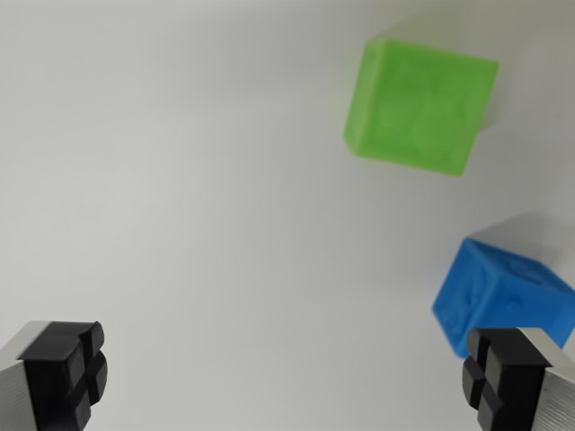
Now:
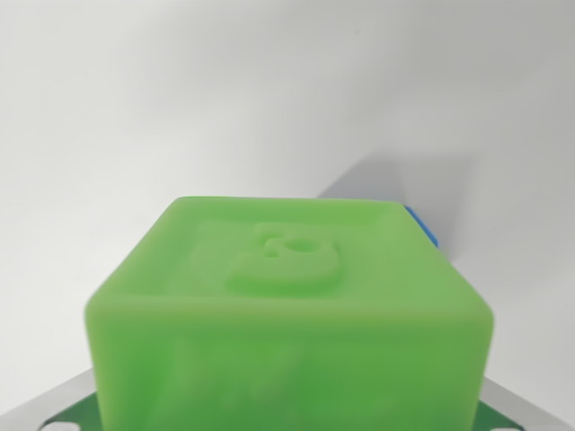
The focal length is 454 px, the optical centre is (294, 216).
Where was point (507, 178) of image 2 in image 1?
out of view
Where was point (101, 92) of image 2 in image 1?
[343, 100]
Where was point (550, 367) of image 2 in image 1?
out of view
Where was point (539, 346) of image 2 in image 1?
out of view
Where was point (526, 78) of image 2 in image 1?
out of view
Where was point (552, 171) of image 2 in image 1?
out of view
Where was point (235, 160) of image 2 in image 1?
[424, 186]
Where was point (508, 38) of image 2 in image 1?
out of view
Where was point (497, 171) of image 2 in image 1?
out of view
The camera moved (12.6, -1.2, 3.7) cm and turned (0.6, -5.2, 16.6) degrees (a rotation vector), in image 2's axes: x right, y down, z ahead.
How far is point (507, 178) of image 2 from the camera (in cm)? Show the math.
Same point in image 1: out of view, so can't triangulate
Estimated depth: about 23.7 cm
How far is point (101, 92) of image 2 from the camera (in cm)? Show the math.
Same point in image 1: (343, 100)
Lens distortion: small
Corrected for the turn = (343, 100) rotated by (-0.6, 5.2, -16.6) degrees = (349, 89)
Parallax in x = 349 - 101 = 248 px
Pixels from centre = 349 - 294 = 55 px
Depth = (focal length * move right - pixels from centre * move ahead) / parallax = (454 * 12.6 - 55 * 3.7) / 248 = (5720.4 - 203.5) / 248 = 5516.9 / 248 = 22.2 cm
